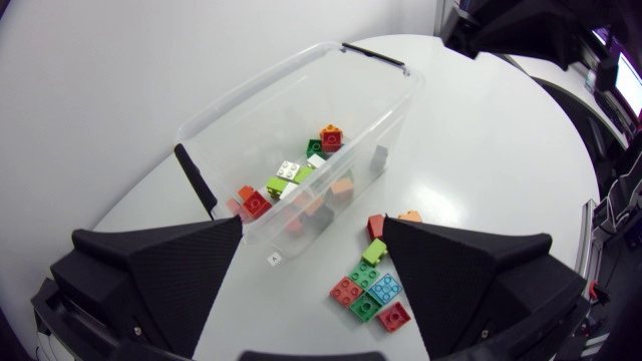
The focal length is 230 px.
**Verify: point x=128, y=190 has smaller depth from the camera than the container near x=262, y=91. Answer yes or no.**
No.

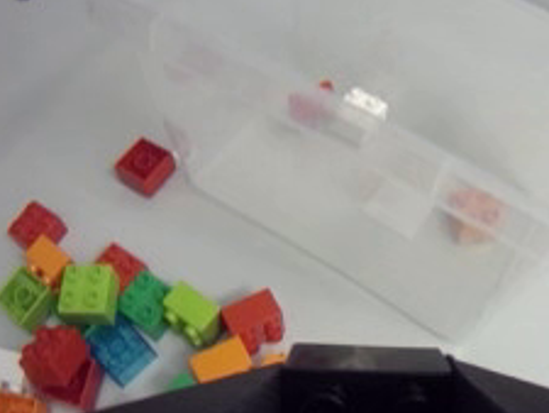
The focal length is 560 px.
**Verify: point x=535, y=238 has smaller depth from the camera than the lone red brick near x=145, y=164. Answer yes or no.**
Yes.

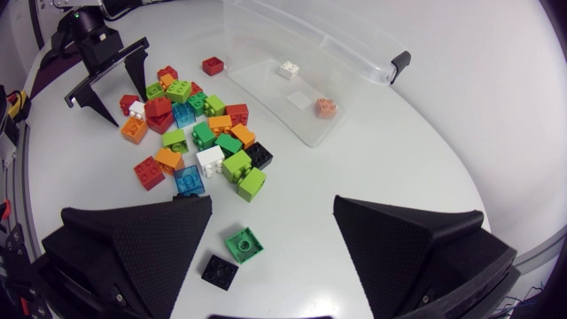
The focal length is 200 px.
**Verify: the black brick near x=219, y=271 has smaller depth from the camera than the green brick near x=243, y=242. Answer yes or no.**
Yes.

